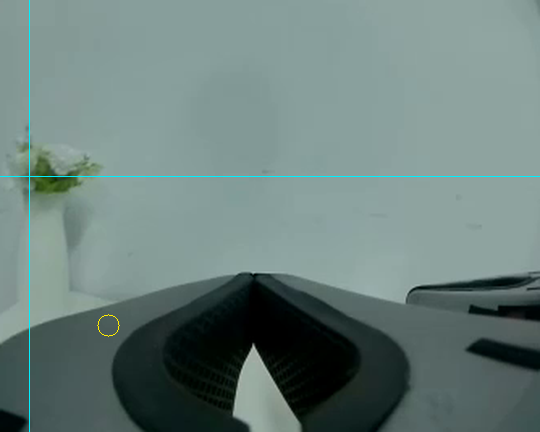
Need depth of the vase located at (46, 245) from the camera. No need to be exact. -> 12 inches.
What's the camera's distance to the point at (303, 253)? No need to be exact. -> 21 inches.
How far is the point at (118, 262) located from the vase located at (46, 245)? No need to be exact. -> 7 inches.
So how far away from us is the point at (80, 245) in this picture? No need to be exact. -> 18 inches.
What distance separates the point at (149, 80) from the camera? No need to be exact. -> 16 inches.
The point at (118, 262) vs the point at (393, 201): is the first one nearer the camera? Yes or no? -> Yes.
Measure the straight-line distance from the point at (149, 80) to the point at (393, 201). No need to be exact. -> 24 inches.
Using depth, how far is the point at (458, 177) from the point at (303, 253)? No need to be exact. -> 19 inches.
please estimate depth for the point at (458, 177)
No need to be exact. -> 24 inches.
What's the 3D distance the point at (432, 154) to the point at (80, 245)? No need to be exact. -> 34 inches.
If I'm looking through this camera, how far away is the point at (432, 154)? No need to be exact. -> 22 inches.
